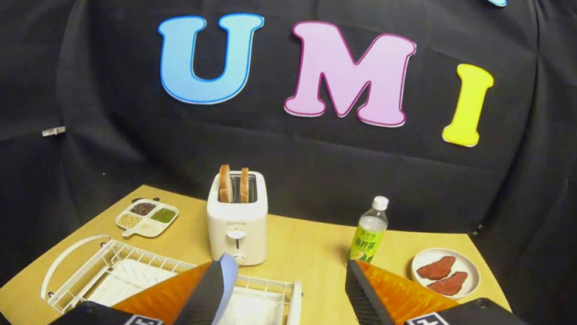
What's the distance to the bottle at <368, 236> from the camera position (centimeters)? No need to be exact. 47 cm
Depth estimate for the divided snack tray at <146, 217>, please. (in centimeters) No need to be exact. 59 cm
Say the depth of the small dish at <416, 264>. (in centimeters) No need to be exact. 51 cm
Determine whether the white toaster at <237, 224> is located at a distance greater than 90 cm from the camera. Return a boolean. False
Depth check: is the point at <192, 70> in front of the point at <413, 224> from the camera's point of view? Return a boolean. True
Let me check the distance from the point at <449, 109> to the point at <460, 230>. (in centimeters) No need to be exact. 56 cm
depth of the point at <390, 172>
(in centimeters) No need to be exact. 72 cm
What's the length of the vector from the white toaster at <237, 224> to the bottle at <368, 236> (centimeters)? No need to be exact. 26 cm
